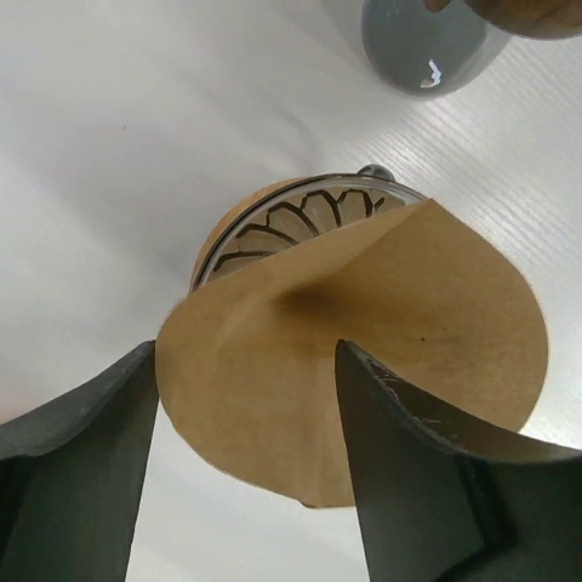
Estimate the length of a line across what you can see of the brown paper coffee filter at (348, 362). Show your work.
True size ≈ 12.0 cm
Edge pixels: (185, 437), (525, 283)
Apparent size = √((525 - 185)² + (437 - 283)²) = 373 px
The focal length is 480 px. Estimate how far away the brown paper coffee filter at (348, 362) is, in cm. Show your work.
Distance from the camera = focal length · true size / apparent size = 480 · 12.0 / 373 = 15.4 cm
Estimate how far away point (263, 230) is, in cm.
17.2
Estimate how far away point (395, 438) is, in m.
0.09
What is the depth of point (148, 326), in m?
0.33
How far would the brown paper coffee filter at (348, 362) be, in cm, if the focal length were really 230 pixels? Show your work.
Distance from the camera = focal length · true size / apparent size = 230 · 12.0 / 373 = 7.4 cm
